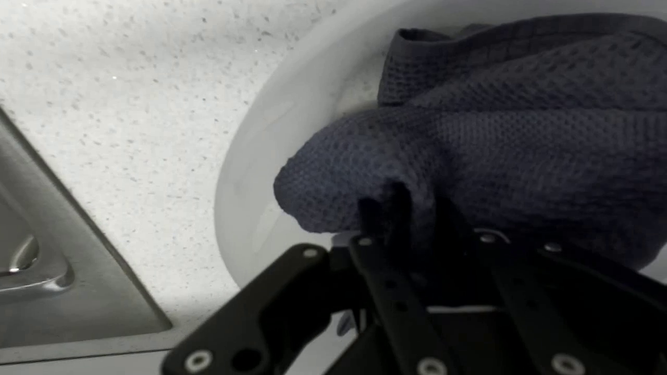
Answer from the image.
How far off is the point at (x=410, y=120) from the towel near (x=521, y=151)? Reply in plain English. Answer: The real-world distance between the towel near (x=521, y=151) and the point at (x=410, y=120) is approximately 4.5 cm.
The point at (x=598, y=19) or the point at (x=275, y=62), which one's closer? Reply in plain English. Answer: Comparing the point at (x=275, y=62) with the point at (x=598, y=19), the nearer to the camera is the point at (x=598, y=19).
I'd like to know which is nearer the camera: the point at (x=410, y=120) or the point at (x=141, y=106). Reply in plain English. Answer: In the comparison between the point at (x=410, y=120) and the point at (x=141, y=106), the closer to the camera is the point at (x=410, y=120).
Which is more close to camera, the point at (x=170, y=216) or the point at (x=539, y=187)? Reply in plain English. Answer: Comparing how far the point at (x=170, y=216) and the point at (x=539, y=187) are from the camera, the nearer is the point at (x=539, y=187).
Guess how far the towel near (x=521, y=151) is from the lens. Reply in plain English. Answer: The depth of the towel near (x=521, y=151) is 14.8 cm.
From the camera, how far is the point at (x=499, y=98)? Reply in plain English. Answer: In camera coordinates, the point at (x=499, y=98) has a depth of 14.8 cm.
